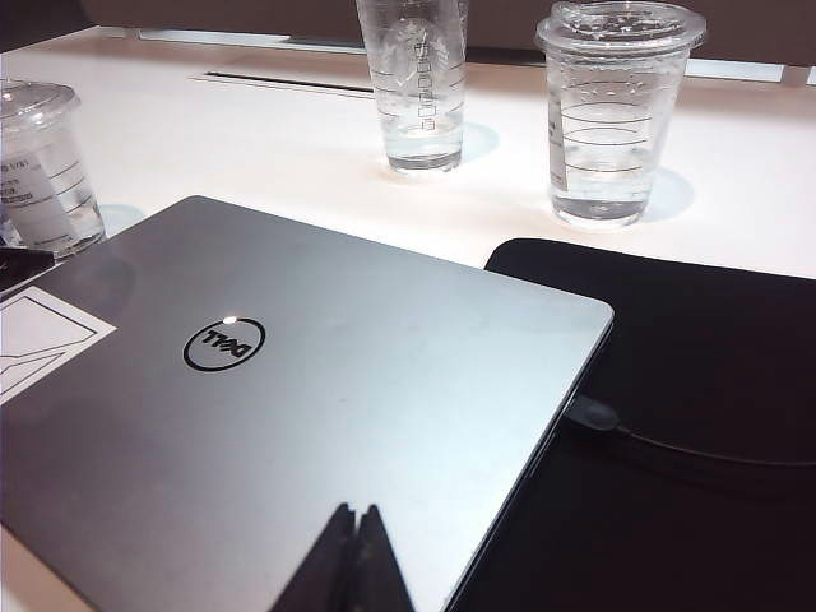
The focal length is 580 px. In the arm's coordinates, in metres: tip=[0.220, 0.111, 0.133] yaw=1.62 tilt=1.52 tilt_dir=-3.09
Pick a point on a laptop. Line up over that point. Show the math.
Laptop: at (282, 370)
Going straight down, the gripper lands: below the image
Offset right in the image ≈ -0.062 m
Offset up in the image ≈ 0.150 m
Image right, in the arm's axes = (cos(yaw), sin(yaw)) = (cos(1.62), sin(1.62)) = (-0.049, 0.999)
Image up, in the arm's axes = (-sin(yaw), cos(yaw)) = (-0.999, -0.049)
Move = offset right · image right + offset up · image up = -0.062 · (-0.049, 0.999) + 0.150 · (-0.999, -0.049) = (-0.147, -0.069) m
Goal = tip + move = (0.220, 0.111) + (-0.147, -0.069) = (0.073, 0.042) m
Distance to move = √((-0.147)² + (-0.069)²) = 0.162 m
Lined up to begin with (within 0.02 m)? 0.162 ≥ 0.02, so no
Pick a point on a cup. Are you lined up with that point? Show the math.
Cup: at (415, 37)
Going straight down, the gripper lands: below the image
Offset right in the image ≈ 0.002 m
Offset up in the image ≈ 0.388 m
Image right, in the arm's axes = (cos(yaw), sin(yaw)) = (cos(1.62), sin(1.62)) = (-0.049, 0.999)
Image up, in the arm's axes = (-sin(yaw), cos(yaw)) = (-0.999, -0.049)
Move = offset right · image right + offset up · image up = 0.002 · (-0.049, 0.999) + 0.388 · (-0.999, -0.049) = (-0.388, -0.017) m
Goal = tip + move = (0.220, 0.111) + (-0.388, -0.017) = (-0.168, 0.094) m
Distance to move = √((-0.388)² + (-0.017)²) = 0.388 m
Lined up (within 0.02 m)? 0.388 ≥ 0.02, so no
